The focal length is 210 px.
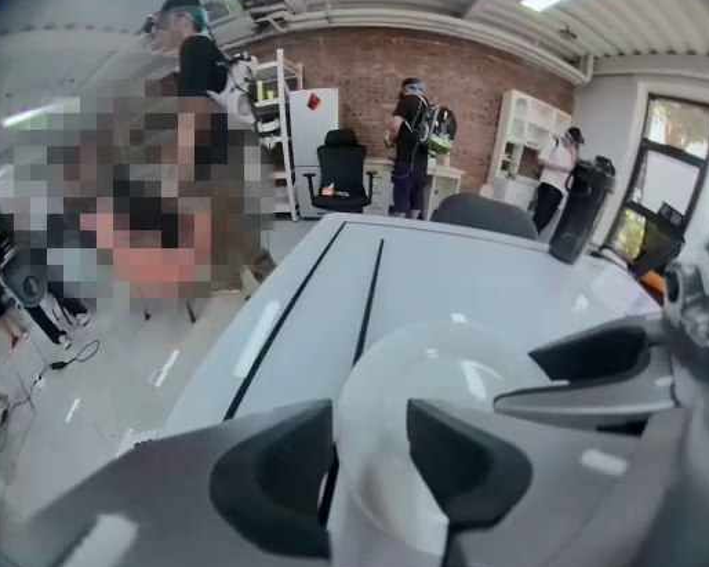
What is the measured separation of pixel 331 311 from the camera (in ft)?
0.675

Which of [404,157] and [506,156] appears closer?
[404,157]

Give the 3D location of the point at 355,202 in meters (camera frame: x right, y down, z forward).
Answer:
(0.001, -0.726, 1.800)

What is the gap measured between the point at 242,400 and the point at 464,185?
132.43 inches

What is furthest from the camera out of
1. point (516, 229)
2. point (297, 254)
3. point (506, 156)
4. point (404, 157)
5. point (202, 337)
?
point (506, 156)

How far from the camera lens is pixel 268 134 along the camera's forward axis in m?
2.029

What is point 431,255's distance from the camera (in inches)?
11.66

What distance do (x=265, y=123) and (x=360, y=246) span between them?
2.628 m

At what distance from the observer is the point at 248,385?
0.460 ft

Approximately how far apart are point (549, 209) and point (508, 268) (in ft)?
8.862

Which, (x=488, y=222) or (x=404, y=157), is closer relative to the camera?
(x=488, y=222)

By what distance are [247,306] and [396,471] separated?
0.654 feet

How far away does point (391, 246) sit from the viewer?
31.9cm

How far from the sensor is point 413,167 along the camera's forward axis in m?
1.751

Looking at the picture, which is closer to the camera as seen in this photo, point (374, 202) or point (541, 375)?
point (541, 375)

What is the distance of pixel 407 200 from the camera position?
6.489 feet

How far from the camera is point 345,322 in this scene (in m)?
0.194

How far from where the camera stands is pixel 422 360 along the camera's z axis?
0.417ft

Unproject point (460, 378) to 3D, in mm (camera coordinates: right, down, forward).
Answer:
(69, 63, 120)

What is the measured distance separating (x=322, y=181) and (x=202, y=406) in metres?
2.244

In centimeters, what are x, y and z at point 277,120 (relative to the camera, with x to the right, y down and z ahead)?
(-87.2, -182.6, 196.5)

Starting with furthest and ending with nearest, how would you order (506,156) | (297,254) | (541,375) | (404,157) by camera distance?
(506,156) > (404,157) > (297,254) > (541,375)

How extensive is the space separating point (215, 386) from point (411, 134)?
203.0 centimetres
